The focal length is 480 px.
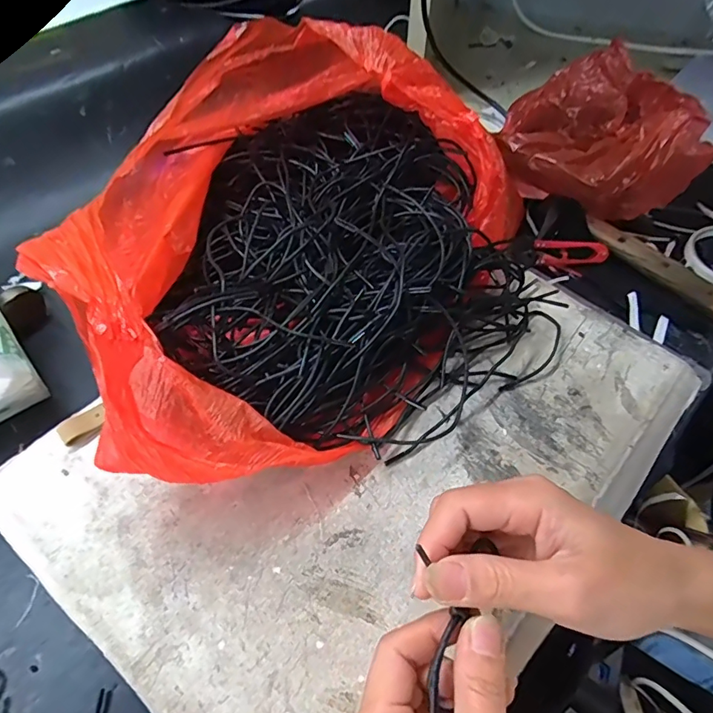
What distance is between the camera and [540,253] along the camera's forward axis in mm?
458

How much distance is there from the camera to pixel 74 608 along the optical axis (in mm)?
265

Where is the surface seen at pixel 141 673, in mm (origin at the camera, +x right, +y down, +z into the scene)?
(-112, 166, 247)

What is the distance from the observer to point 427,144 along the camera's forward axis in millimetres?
451

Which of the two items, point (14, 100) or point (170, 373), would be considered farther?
point (14, 100)

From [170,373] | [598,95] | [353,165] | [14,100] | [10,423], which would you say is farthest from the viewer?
[598,95]

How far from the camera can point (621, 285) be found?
0.44m

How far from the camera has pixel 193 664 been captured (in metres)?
0.25

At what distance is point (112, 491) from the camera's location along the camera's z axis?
302mm

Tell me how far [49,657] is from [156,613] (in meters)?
0.07

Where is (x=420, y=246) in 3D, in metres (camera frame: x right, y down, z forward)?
(0.047, -0.080, 0.359)

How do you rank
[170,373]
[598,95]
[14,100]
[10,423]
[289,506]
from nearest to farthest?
[170,373] < [289,506] < [10,423] < [14,100] < [598,95]

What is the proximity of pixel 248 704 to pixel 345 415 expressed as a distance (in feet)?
0.54

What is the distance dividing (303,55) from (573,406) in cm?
35.5

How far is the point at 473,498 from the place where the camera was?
205mm

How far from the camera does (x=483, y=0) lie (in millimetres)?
745

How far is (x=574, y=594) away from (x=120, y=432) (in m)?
0.21

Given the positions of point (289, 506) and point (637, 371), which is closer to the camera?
point (289, 506)

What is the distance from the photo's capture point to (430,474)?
314 mm

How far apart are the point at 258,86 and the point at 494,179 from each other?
213 millimetres

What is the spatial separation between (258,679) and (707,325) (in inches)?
17.28

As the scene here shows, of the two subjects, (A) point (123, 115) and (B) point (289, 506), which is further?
(A) point (123, 115)

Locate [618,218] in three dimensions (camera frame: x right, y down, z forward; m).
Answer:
(0.248, -0.130, 0.460)
